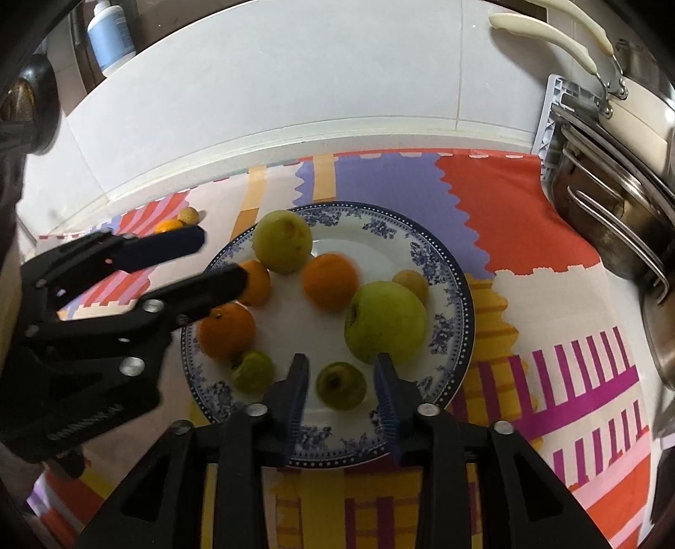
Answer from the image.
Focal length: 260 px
I'm wondering how far the small green fruit at (339, 384) is from the colourful patterned mat at (484, 198). (Unit: mm) A rough figure will do. Answer in JSON.
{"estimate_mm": 253}
I'm wondering how far the blue-and-white plate at (443, 270) is from the surface at (321, 219). (Unit: mm) A rough figure will do. Answer in JSON.
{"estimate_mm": 118}
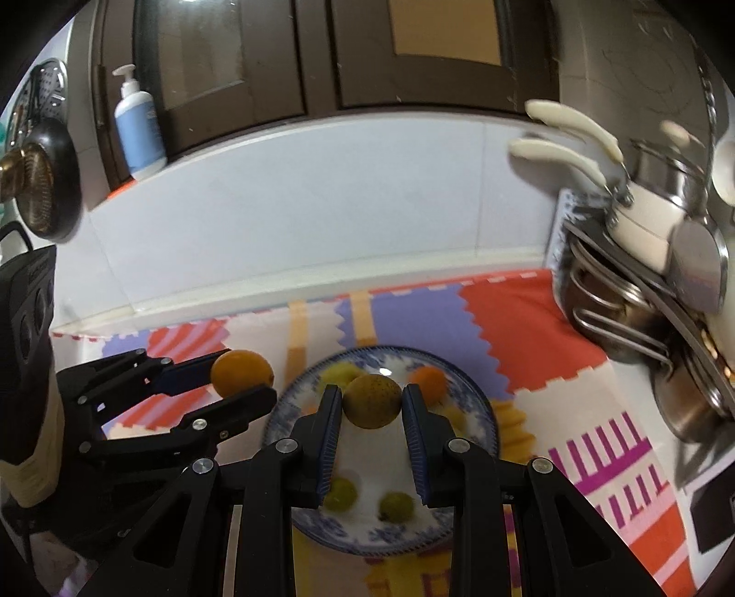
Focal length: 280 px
I'm wondering how far the white tiled wall at (299, 206) is from the surface at (195, 284). (Unit: mm) A rough figure will do. Answer in JSON.
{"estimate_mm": 202}
I'm wondering how far the orange at (429, 380) is from the brownish-yellow fruit at (372, 401). (Unit: mm) A rough figure will do. Answer in JSON.
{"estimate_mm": 147}
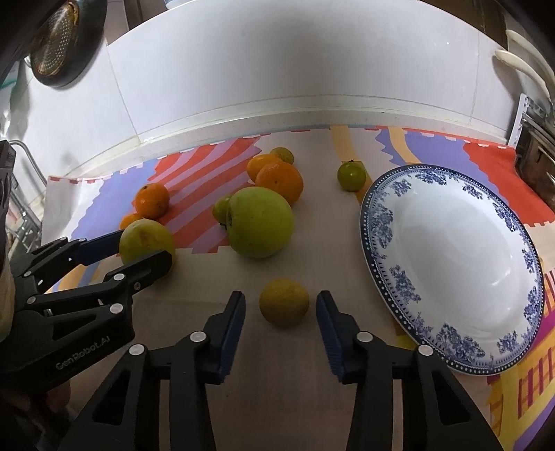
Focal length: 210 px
I'm wondering how far the bigger green apple at (259, 222) is from the surface at (161, 323). (Unit: mm) A rough figure will do. Answer in JSON.
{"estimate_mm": 104}
I'm wondering how far the blue-rimmed plate at (378, 222) is from the small yellow fruit at (284, 301). (Unit: mm) A rough figure will do. Answer in JSON.
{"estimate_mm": 95}
